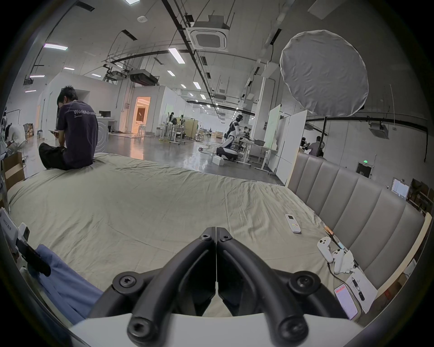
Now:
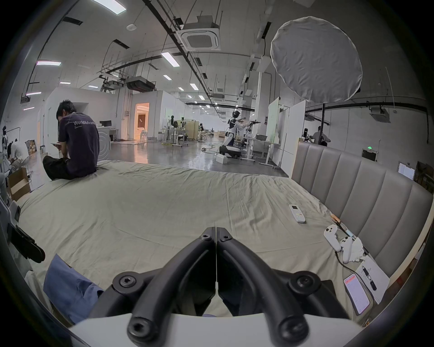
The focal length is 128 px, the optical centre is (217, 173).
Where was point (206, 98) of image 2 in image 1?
[207, 97]
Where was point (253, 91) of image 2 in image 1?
[255, 95]
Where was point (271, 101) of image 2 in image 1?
[272, 107]
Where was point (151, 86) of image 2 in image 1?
[154, 80]
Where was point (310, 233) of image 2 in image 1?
[305, 243]
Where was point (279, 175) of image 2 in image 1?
[275, 182]
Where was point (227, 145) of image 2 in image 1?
[225, 147]
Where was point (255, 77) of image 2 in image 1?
[259, 82]
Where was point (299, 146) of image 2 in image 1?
[298, 157]
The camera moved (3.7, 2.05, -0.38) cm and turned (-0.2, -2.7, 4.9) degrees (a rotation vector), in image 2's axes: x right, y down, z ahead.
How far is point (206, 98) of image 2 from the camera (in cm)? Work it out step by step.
In image 1: (207, 97)
Lens distortion: too large to triangulate
Depth ~ 685.3 cm
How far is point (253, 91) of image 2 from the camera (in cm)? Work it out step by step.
In image 1: (255, 95)
Lens distortion: too large to triangulate
Depth ~ 605.0 cm
